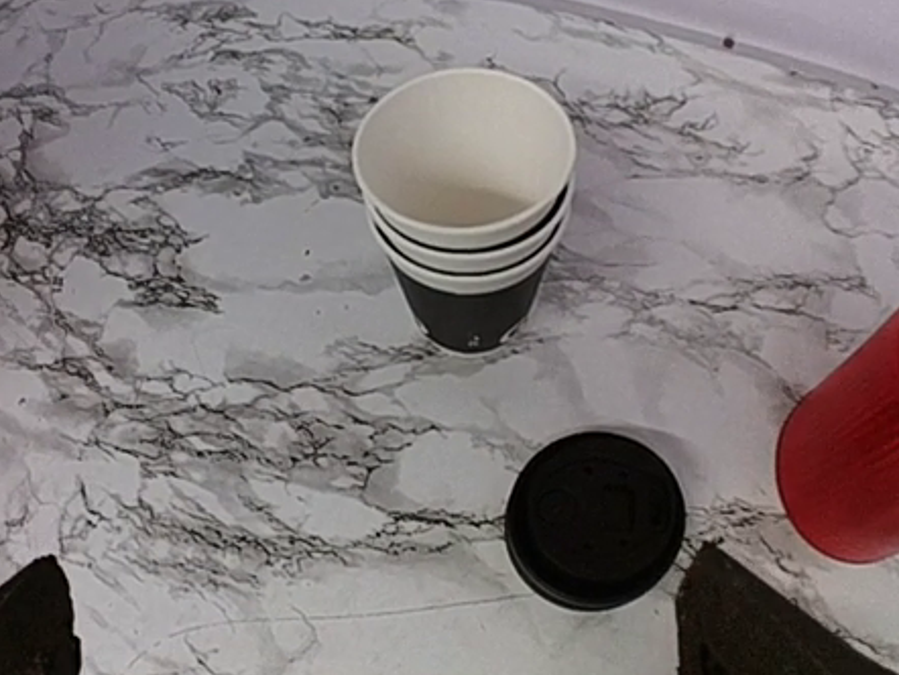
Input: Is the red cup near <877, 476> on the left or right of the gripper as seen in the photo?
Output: right
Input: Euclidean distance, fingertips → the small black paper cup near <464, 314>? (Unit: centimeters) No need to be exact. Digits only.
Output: 23
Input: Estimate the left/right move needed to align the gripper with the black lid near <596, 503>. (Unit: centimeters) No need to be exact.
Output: right by 11
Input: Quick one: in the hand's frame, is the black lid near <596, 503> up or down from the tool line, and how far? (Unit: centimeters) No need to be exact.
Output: down by 15
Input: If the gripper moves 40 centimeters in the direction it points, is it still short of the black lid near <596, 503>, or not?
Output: No.
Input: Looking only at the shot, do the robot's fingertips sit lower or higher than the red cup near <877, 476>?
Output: Lower.
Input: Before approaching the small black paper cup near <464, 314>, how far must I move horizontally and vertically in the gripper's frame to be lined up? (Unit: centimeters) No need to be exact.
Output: right by 4, then down by 8
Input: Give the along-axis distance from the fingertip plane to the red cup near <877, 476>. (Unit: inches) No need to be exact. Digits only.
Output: 4
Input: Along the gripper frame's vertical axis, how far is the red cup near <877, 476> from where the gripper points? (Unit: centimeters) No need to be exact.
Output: down by 9
